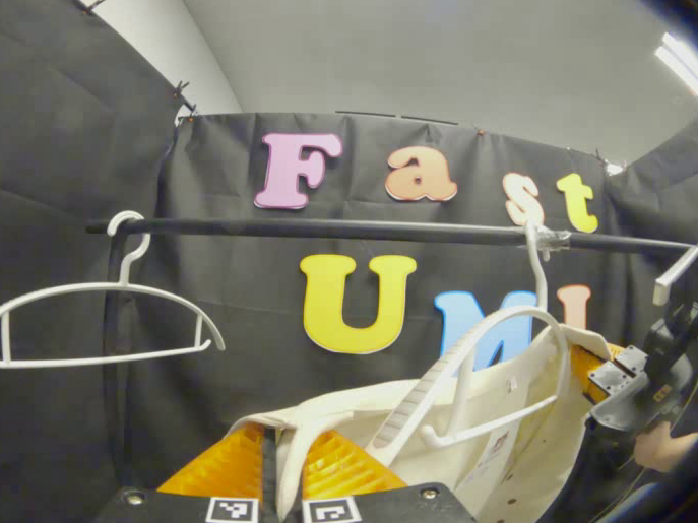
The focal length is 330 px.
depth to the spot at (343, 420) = 14.4 cm
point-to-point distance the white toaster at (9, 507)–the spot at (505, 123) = not visible
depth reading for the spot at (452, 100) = 236.8 cm
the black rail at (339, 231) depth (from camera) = 28.8 cm
